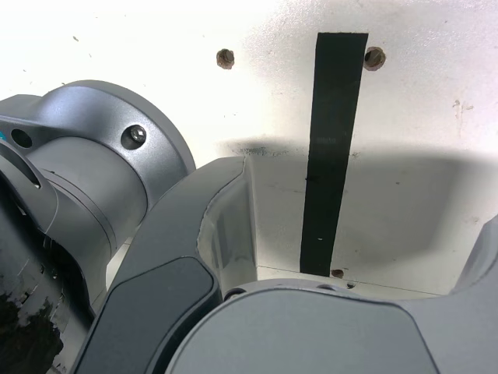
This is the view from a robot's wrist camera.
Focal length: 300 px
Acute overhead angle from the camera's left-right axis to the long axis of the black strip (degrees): 87
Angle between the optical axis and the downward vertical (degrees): 37
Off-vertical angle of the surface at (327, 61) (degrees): 90
